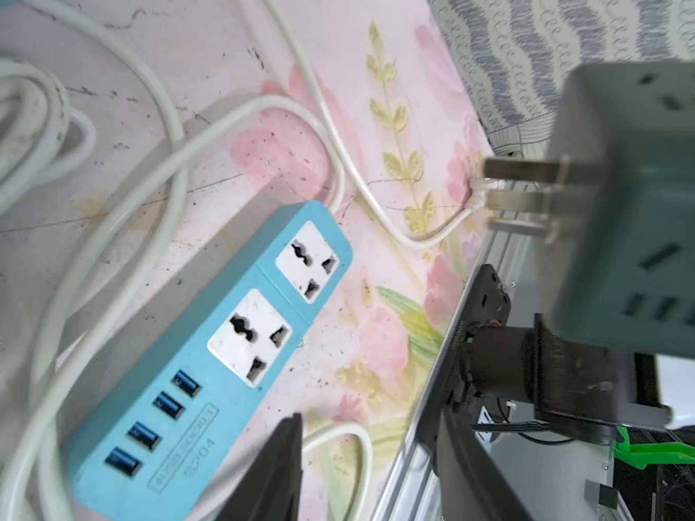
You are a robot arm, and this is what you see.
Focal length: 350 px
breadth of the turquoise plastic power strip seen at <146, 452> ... 5.4 cm
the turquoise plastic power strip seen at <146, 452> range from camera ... 13.8 cm
